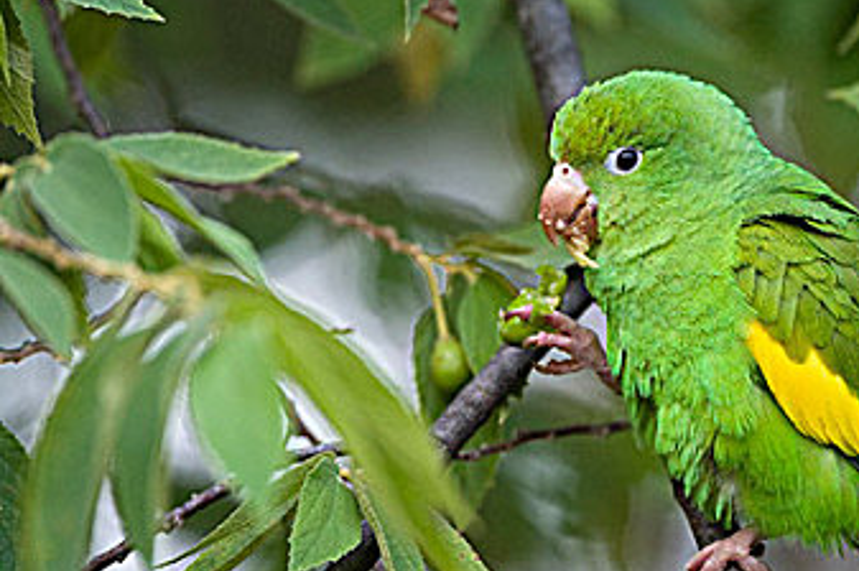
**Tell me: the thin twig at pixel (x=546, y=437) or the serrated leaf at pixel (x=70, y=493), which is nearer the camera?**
the serrated leaf

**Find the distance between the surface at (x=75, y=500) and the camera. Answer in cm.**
roughly 41.9 cm

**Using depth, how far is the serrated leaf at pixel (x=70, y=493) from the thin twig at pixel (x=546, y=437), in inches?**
roughly 8.4 in

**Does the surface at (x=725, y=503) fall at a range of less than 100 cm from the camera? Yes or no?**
yes

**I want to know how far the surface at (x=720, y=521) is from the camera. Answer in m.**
roughly 0.645 m

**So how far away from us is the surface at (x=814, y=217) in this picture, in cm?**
roughly 62.4 cm

